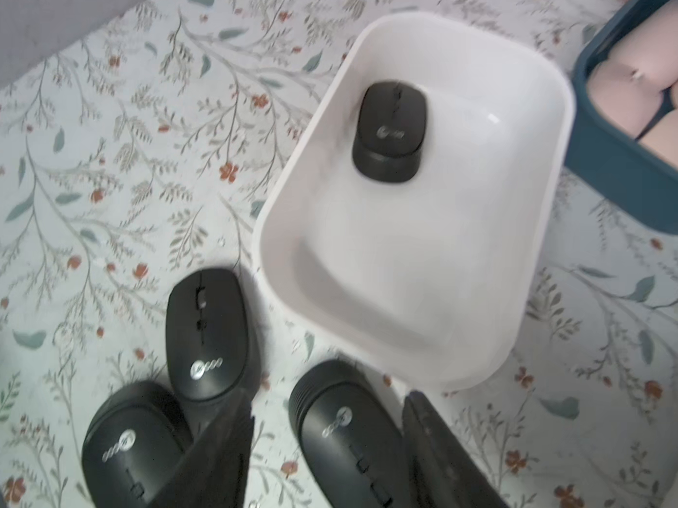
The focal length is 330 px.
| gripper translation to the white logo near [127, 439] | 12 centimeters left, 11 centimeters down, 6 centimeters forward. |
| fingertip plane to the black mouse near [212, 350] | 10 centimeters. |
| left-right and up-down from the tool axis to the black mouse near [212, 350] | 8 centimeters left, 8 centimeters down. |
